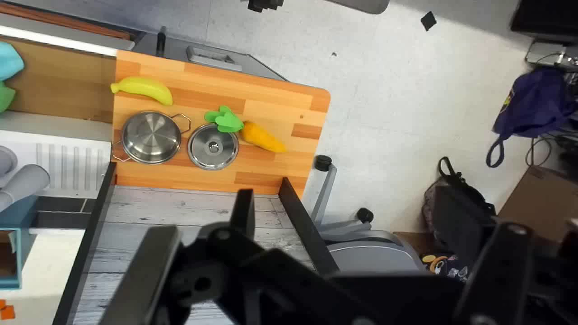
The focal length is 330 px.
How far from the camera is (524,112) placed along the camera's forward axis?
1.379 m

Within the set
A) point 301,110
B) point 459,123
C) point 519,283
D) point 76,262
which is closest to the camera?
point 519,283

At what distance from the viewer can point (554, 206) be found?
1522 millimetres

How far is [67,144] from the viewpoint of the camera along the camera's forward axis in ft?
1.807

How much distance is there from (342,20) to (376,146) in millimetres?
513

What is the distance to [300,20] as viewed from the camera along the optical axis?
1117 mm

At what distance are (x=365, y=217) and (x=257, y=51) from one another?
841 mm

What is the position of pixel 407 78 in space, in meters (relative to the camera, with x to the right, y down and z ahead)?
(0.459, -0.330, 1.285)

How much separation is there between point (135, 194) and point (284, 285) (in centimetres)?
58.2

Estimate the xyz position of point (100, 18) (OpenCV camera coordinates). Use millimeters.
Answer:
(-548, -423, 966)

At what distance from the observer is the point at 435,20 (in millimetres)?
1219

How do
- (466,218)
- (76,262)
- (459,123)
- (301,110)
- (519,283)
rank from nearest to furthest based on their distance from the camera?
(519,283) → (466,218) → (76,262) → (301,110) → (459,123)

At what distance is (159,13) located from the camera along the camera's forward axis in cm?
100.6

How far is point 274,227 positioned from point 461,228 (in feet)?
1.590

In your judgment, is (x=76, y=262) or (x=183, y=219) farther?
(x=183, y=219)

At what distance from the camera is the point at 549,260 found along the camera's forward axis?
0.112 m

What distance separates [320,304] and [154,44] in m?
0.808

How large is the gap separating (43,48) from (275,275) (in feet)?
2.192

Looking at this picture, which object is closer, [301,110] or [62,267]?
[301,110]

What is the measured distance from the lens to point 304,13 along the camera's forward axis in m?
1.113

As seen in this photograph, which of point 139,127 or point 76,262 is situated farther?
point 139,127

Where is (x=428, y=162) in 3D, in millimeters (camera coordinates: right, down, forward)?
(625, -3, 1478)

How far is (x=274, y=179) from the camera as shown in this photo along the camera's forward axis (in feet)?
2.278
